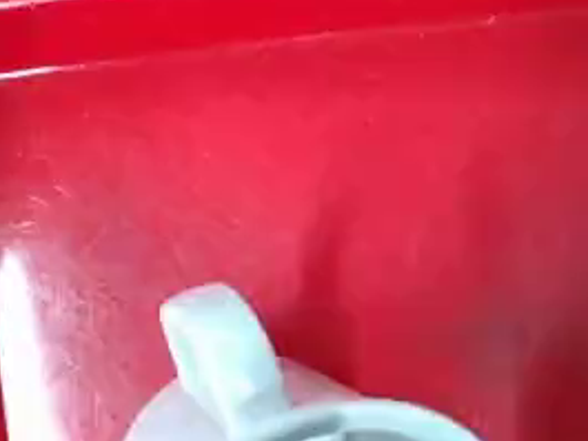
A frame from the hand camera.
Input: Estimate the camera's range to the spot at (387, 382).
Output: About 8.7 in
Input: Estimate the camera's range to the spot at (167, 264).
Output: About 8.9 in
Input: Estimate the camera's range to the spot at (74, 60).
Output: About 8.8 in
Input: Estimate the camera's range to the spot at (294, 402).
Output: About 5.7 in
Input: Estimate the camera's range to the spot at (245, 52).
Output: About 8.6 in
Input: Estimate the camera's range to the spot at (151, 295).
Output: About 9.0 in
